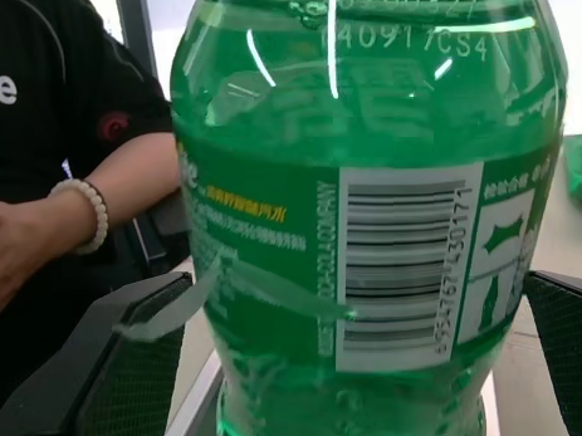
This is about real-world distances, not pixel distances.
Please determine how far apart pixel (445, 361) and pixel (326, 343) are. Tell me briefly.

The distance is about 22 mm.

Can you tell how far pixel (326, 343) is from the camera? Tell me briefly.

74 mm, roughly.

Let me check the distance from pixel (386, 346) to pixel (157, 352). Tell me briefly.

They're about 37 mm apart.

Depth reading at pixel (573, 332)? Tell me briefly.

Around 80 mm.

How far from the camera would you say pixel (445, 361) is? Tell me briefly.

It's about 80 mm away.

